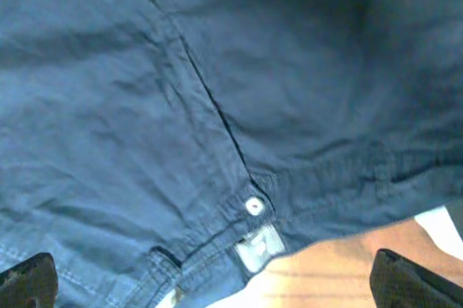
<question>Am I, at my fingertips, closer than 11 centimetres to the button near (254,204)?</question>
<answer>No.</answer>
<question>Which way must you shift to be aligned with the cloth near (146,123): left or right?</question>
<answer>Left.</answer>
<question>How much reach is still needed along the approach axis to get level with the cloth near (146,123) in cm?</question>
<answer>Approximately 19.5 centimetres.</answer>
